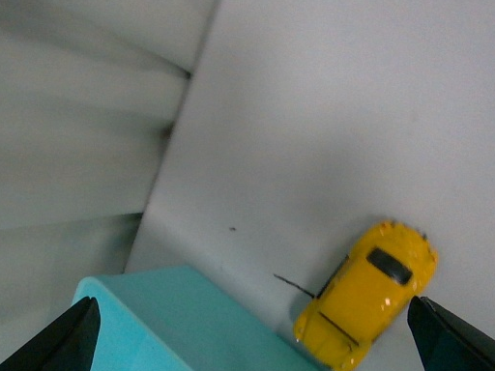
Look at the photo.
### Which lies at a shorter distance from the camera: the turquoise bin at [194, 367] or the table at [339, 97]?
The turquoise bin is nearer the lens.

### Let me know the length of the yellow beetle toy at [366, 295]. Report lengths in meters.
About 0.103 m.

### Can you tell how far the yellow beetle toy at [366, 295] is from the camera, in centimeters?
I'd say 21.7 cm.

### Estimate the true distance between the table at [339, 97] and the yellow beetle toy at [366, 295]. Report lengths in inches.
About 5.2 in apart.

